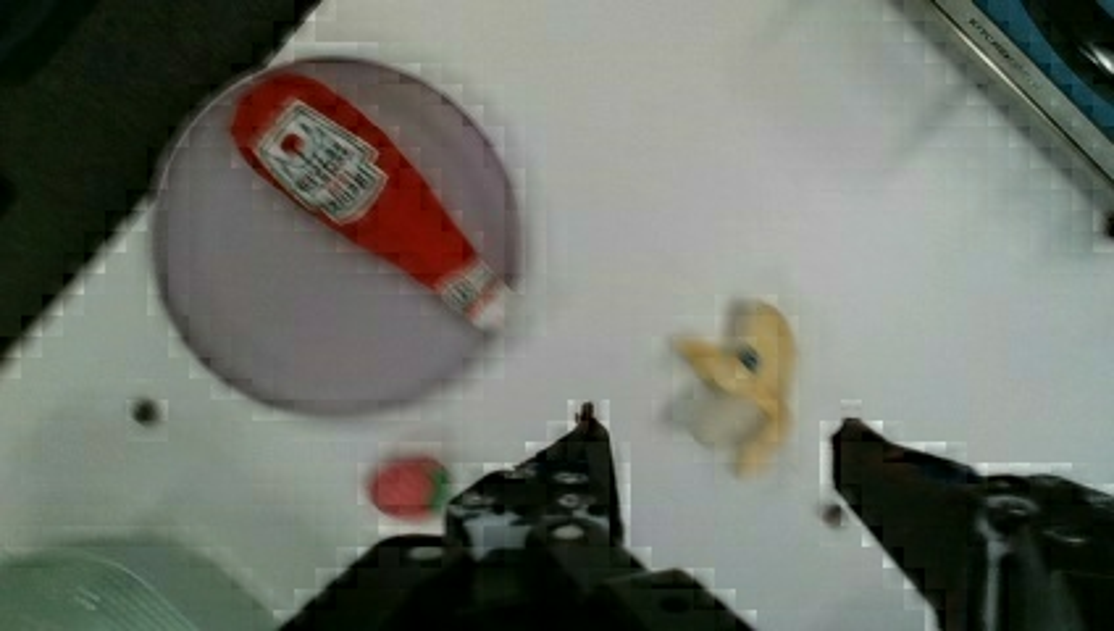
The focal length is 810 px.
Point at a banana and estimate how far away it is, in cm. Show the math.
Position in the image: (744, 382)
Edge pixels: (725, 455), (733, 303)
Apparent size = sqrt((733 - 725)^2 + (455 - 303)^2) = 152 px
Actual size: about 10.9 cm
Depth = focal length * actual size / apparent size = 810 * 10.9 / 152 = 58.1 cm
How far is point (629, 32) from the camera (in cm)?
58.8
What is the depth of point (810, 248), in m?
0.584
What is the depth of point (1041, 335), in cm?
59.0
